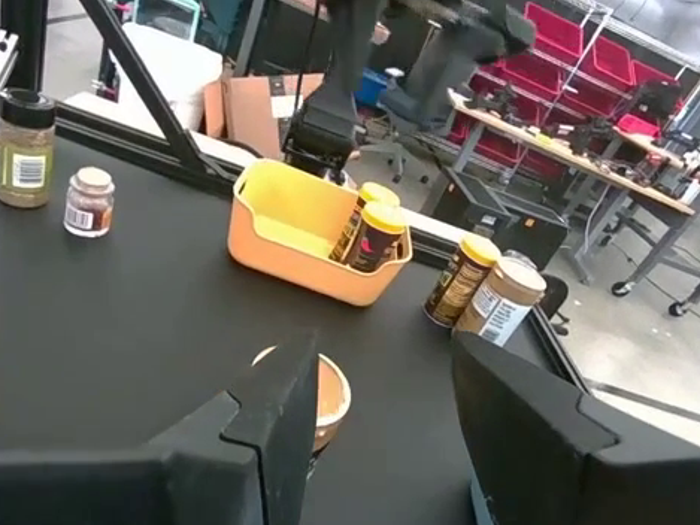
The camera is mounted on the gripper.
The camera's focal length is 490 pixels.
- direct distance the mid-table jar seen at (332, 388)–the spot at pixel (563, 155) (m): 3.37
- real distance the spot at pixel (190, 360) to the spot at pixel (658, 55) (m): 5.48
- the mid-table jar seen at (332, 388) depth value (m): 0.27
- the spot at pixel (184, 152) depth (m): 0.62
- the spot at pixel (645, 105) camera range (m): 3.95
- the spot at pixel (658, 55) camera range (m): 4.52
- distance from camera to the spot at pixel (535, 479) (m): 0.07
